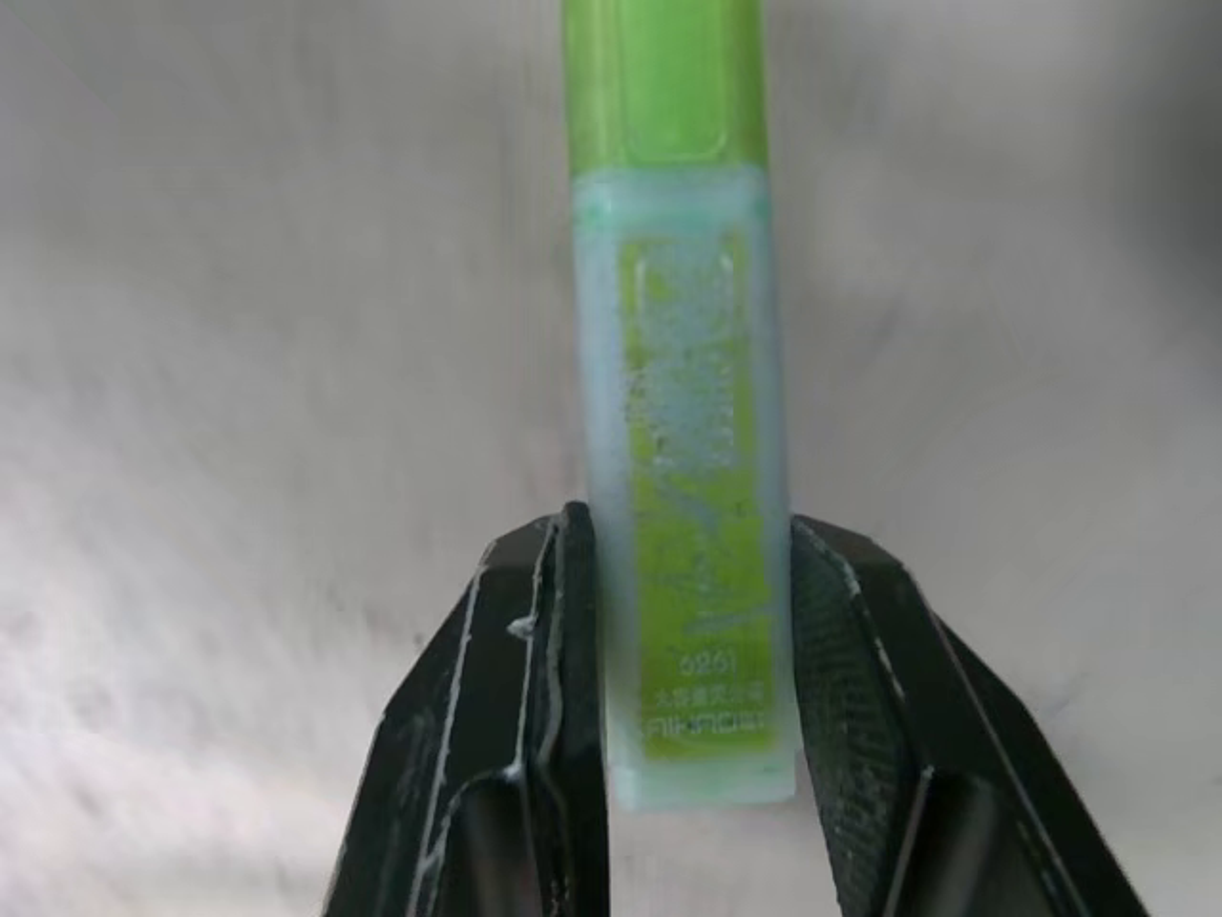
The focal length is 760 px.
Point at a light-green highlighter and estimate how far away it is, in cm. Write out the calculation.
Pixel: (669, 134)
Opposite edges: (584, 406), (780, 395)
Apparent span = √((780 − 584)² + (406 − 395)²) = 196 px
Physical span ≈ 2.2 cm
Depth = focal length × physical span ÷ apparent span = 760 × 2.2 ÷ 196 = 8.5 cm
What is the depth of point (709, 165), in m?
0.08
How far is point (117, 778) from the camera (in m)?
0.10
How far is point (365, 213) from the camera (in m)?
0.10
